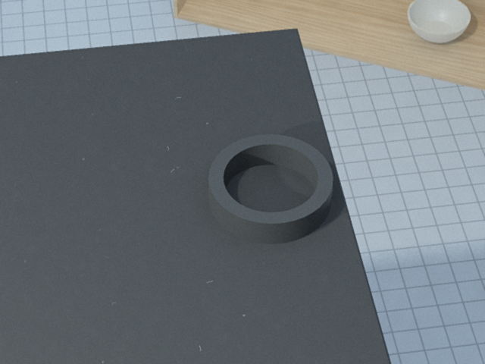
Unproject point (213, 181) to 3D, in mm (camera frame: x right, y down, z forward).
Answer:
(-23, 0, 1063)

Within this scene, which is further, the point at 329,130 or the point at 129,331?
the point at 329,130

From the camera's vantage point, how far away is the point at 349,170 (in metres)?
2.081

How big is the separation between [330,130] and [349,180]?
11.3 centimetres

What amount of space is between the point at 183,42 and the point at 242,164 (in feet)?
0.571

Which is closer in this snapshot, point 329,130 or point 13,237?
point 13,237

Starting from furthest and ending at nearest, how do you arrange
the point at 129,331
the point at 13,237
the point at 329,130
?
1. the point at 329,130
2. the point at 13,237
3. the point at 129,331

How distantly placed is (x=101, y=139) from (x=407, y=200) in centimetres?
98.2

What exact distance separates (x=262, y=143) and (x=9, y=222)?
214mm

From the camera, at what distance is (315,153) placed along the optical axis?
1.085 m

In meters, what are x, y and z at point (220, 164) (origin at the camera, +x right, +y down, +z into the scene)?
(-0.018, -0.014, 1.076)

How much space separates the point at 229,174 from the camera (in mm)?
1091

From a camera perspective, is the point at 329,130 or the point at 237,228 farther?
the point at 329,130

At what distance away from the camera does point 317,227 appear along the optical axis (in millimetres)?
1061

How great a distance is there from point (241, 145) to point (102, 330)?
20.1cm

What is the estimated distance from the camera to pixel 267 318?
99.8 cm

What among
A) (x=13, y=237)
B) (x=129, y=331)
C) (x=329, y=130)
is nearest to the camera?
(x=129, y=331)

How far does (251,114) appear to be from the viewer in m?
1.152

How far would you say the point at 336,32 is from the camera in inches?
90.63

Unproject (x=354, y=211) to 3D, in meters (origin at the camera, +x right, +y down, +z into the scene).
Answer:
(0.169, 0.044, 2.021)

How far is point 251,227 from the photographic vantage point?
3.406 ft

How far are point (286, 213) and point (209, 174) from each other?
0.074 metres

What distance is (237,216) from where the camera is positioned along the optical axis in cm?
103.7
